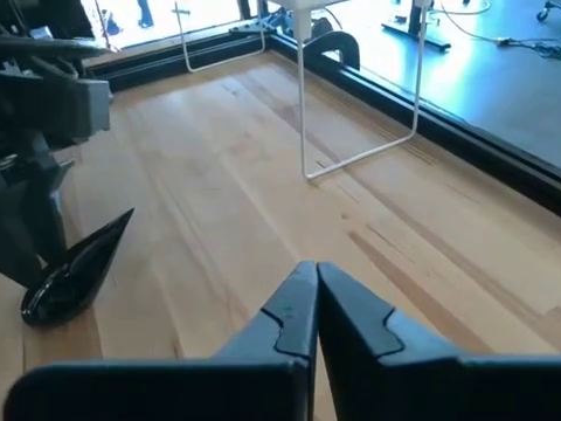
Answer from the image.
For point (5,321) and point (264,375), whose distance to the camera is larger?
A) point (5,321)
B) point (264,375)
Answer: A
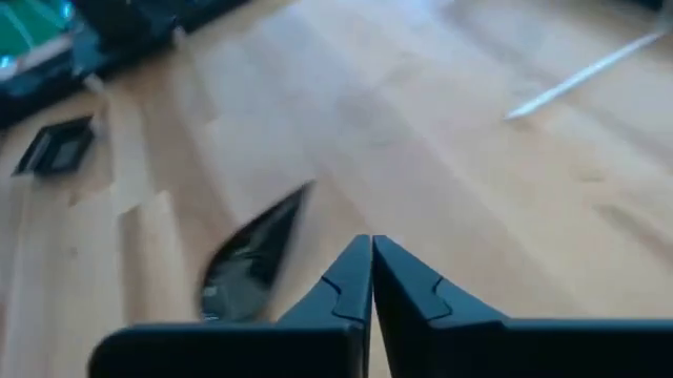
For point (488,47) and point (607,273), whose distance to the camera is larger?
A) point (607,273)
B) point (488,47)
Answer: B
